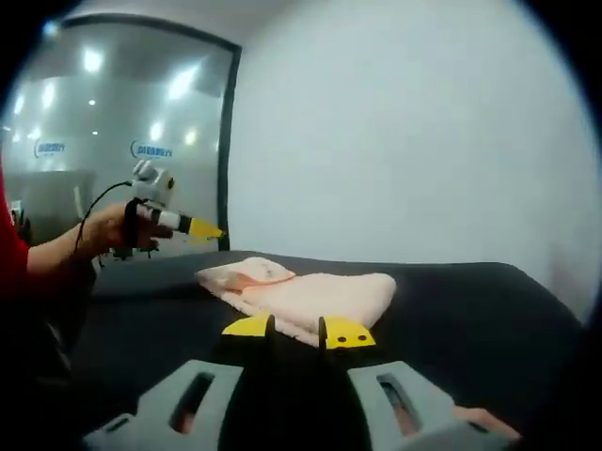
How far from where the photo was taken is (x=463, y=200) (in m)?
0.404

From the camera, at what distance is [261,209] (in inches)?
35.86

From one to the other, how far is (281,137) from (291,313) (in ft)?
2.567

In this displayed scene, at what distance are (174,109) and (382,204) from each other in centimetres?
115.3

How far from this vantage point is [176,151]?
0.870 meters

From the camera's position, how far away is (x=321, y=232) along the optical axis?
2.332 feet

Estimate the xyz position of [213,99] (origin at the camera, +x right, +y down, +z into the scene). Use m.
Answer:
(-0.556, -0.812, 1.006)

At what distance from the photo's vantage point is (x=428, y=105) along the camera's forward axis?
1.413 ft

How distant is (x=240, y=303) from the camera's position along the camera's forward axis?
0.854ft

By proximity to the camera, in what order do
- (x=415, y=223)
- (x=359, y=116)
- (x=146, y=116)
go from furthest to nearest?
(x=146, y=116) → (x=359, y=116) → (x=415, y=223)

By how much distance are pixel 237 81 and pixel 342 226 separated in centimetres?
123.3

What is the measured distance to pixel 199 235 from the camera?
0.908 ft

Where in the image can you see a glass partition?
(113, 141)

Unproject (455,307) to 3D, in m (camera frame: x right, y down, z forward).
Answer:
(0.211, 0.112, 0.189)

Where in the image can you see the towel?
(315, 293)

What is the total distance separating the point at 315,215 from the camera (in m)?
0.722

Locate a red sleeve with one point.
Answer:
(12,261)

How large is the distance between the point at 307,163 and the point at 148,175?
0.578 metres

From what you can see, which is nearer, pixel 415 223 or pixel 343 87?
pixel 415 223

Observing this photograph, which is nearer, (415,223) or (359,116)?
(415,223)
